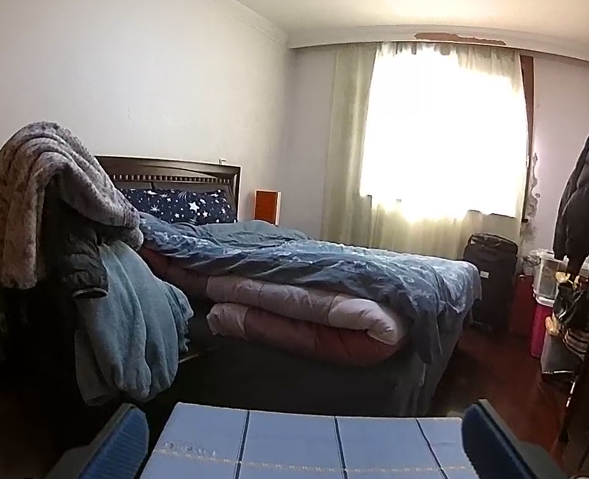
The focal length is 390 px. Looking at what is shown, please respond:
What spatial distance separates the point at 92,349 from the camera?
750 millimetres

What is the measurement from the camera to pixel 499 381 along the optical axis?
193.6cm

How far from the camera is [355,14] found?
3.172 meters

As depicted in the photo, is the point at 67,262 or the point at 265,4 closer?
the point at 67,262

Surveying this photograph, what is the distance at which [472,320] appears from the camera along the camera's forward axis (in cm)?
282.3

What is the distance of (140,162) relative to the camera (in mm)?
2494

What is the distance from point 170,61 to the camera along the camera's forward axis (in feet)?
8.520

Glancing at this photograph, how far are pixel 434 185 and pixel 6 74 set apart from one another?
331.3 centimetres

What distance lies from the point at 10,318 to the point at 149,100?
190.6 cm

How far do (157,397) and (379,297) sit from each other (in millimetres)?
662

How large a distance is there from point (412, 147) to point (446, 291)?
97.38 inches

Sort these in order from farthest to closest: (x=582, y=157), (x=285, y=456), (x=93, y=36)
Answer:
(x=93, y=36) → (x=582, y=157) → (x=285, y=456)

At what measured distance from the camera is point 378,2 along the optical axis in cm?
282.3

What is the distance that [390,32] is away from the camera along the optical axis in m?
3.298

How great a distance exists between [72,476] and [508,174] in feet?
11.474

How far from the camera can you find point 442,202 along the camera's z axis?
325.4 centimetres

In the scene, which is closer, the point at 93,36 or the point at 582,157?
the point at 582,157

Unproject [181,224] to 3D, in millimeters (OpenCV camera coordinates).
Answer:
(-711, -107, 2395)

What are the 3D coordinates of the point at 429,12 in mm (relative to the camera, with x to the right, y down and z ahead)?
(1128, -2008, 2817)

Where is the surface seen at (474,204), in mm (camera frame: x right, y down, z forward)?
(1552, -339, 3116)

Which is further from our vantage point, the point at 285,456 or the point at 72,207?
the point at 72,207

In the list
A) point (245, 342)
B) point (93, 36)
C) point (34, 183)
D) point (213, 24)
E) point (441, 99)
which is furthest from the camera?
point (441, 99)

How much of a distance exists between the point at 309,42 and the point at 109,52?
88.58 inches
